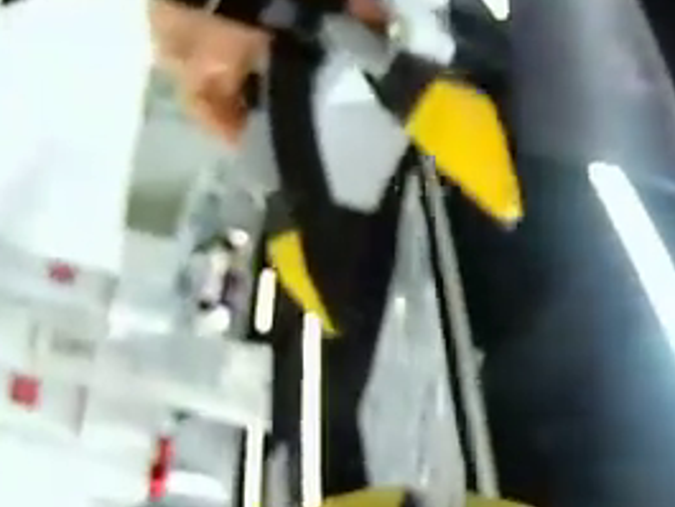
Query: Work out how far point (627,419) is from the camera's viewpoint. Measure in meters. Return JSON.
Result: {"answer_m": 2.29}
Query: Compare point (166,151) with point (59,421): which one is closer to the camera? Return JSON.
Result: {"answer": "point (59,421)"}
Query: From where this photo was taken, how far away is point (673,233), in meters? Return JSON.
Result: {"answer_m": 2.27}
